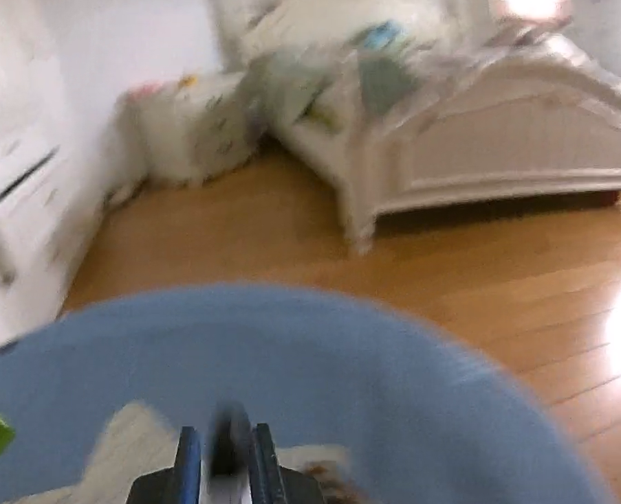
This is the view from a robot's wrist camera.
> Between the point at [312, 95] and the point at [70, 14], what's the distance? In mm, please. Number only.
1575
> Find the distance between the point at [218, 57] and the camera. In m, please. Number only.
2.961
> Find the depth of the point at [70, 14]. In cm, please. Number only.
198.7
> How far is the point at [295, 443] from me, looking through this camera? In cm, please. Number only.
22.6
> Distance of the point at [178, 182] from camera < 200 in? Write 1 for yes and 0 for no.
1
